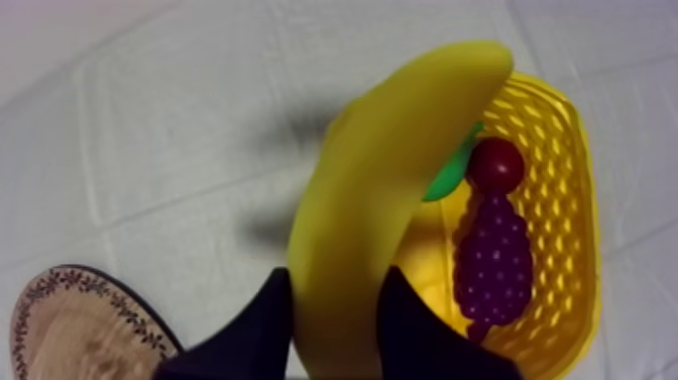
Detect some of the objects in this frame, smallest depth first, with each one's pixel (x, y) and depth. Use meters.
1. yellow plastic basket: [555, 198], 0.274 m
2. purple grape bunch: [493, 273], 0.278 m
3. red ball: [495, 165], 0.289 m
4. green plastic toy: [452, 174], 0.292 m
5. round wooden plate: [70, 322], 0.338 m

